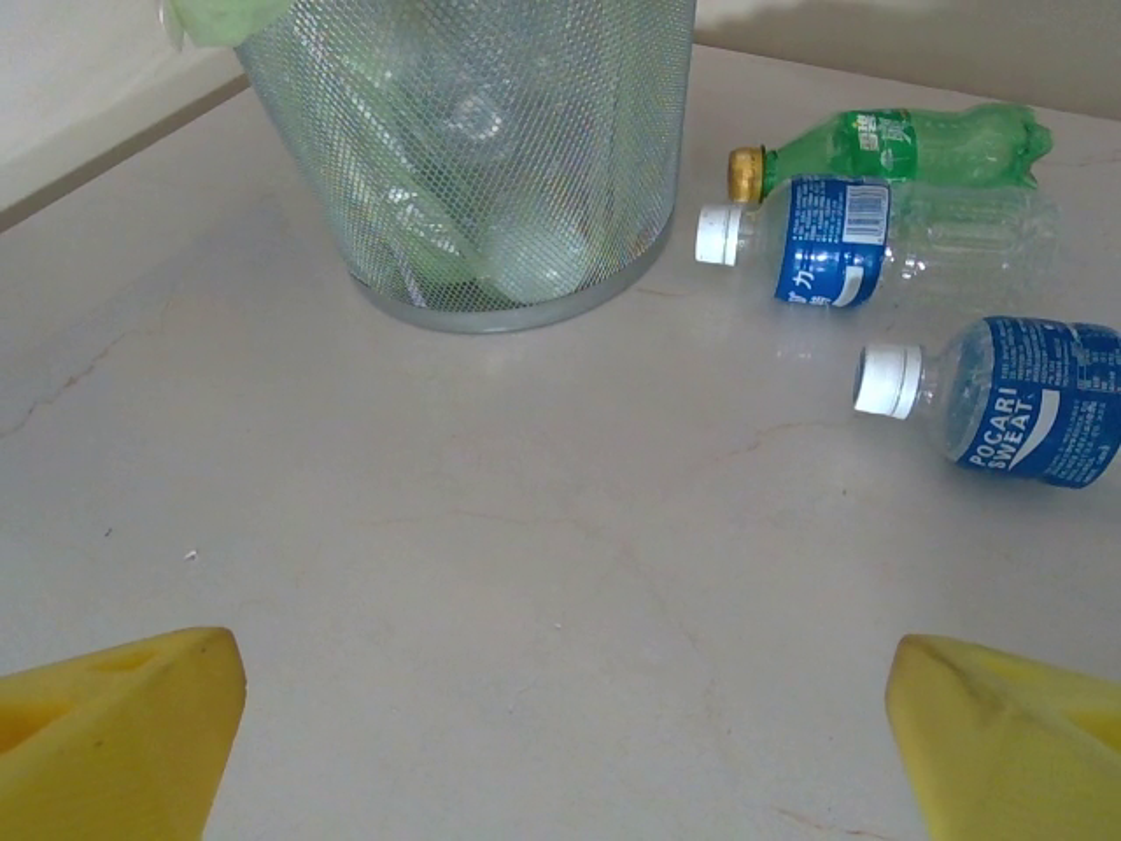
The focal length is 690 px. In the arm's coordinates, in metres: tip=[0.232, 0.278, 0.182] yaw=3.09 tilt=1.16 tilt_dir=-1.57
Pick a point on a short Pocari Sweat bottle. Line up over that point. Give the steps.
Short Pocari Sweat bottle: at (1016, 400)
Spot straight below the gripper: below the image
Gap right in the image ≈ 0.155 m
Gap up in the image ≈ 0.134 m
Image right, in the arm's axes = (cos(yaw), sin(yaw)) = (cos(3.09), sin(3.09)) = (-0.999, 0.052)
Image up, in the arm's axes = (-sin(yaw), cos(yaw)) = (-0.052, -0.999)
Move = gap right × image right + gap up × image up = 0.155 × (-0.999, 0.052) + 0.134 × (-0.052, -0.999) = (-0.162, -0.126) m
Target = tip + move = (0.232, 0.278) + (-0.162, -0.126) = (0.070, 0.152) m
Length of the move = √((-0.162)² + (-0.126)²) = 0.205 m
Already lined up (within 0.02 m)? 0.205 ≥ 0.02, so no
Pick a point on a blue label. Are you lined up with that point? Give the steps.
Blue label: at (859, 237)
Spot straight below the gripper: below the image
Gap right in the image ≈ 0.125 m
Gap up in the image ≈ 0.236 m
Image right, in the arm's axes = (cos(yaw), sin(yaw)) = (cos(3.09), sin(3.09)) = (-0.999, 0.052)
Image up, in the arm's axes = (-sin(yaw), cos(yaw)) = (-0.052, -0.999)
Move = gap right × image right + gap up × image up = 0.125 × (-0.999, 0.052) + 0.236 × (-0.052, -0.999) = (-0.137, -0.229) m
Target = tip + move = (0.232, 0.278) + (-0.137, -0.229) = (0.095, 0.049) m
Length of the move = √((-0.137)² + (-0.229)²) = 0.267 m
Lined up (within 0.02 m)? 0.267 ≥ 0.02, so no
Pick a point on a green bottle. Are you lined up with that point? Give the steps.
Green bottle: at (911, 144)
Spot straight below the gripper: below the image
Gap right in the image ≈ 0.168 m
Gap up in the image ≈ 0.303 m
Image right, in the arm's axes = (cos(yaw), sin(yaw)) = (cos(3.09), sin(3.09)) = (-0.999, 0.052)
Image up, in the arm's axes = (-sin(yaw), cos(yaw)) = (-0.052, -0.999)
Move = gap right × image right + gap up × image up = 0.168 × (-0.999, 0.052) + 0.303 × (-0.052, -0.999) = (-0.184, -0.294) m
Target = tip + move = (0.232, 0.278) + (-0.184, -0.294) = (0.048, -0.016) m
Length of the move = √((-0.184)² + (-0.294)²) = 0.347 m
Lined up (within 0.02 m)? 0.347 ≥ 0.02, so no
